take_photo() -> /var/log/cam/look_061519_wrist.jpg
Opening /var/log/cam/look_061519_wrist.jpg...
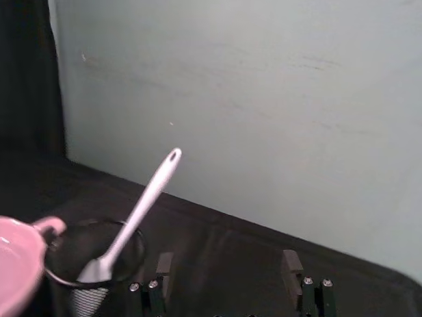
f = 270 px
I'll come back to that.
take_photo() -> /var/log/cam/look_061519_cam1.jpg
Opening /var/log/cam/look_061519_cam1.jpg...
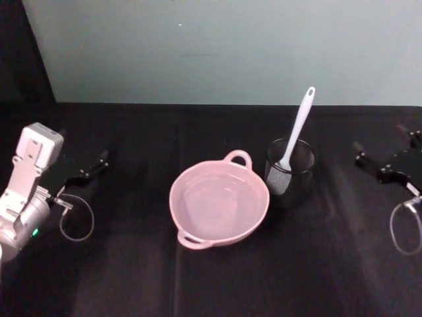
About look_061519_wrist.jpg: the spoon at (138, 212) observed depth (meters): 0.269
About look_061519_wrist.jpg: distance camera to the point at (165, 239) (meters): 0.419
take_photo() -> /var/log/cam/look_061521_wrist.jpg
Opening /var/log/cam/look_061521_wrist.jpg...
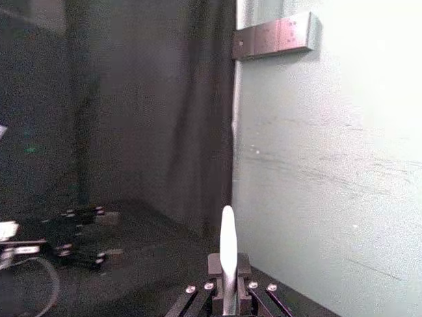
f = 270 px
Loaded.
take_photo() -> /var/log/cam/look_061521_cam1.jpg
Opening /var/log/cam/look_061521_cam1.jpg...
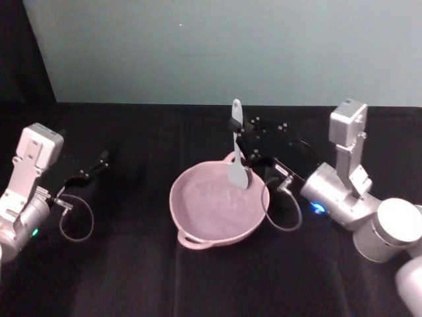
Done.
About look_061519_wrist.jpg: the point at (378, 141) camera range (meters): 0.655
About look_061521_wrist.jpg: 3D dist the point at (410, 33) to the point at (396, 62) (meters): 0.058
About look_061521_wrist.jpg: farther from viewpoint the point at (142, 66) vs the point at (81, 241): point at (142, 66)
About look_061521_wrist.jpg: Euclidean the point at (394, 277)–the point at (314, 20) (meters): 0.653
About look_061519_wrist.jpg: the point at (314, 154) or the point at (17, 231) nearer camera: point at (17, 231)
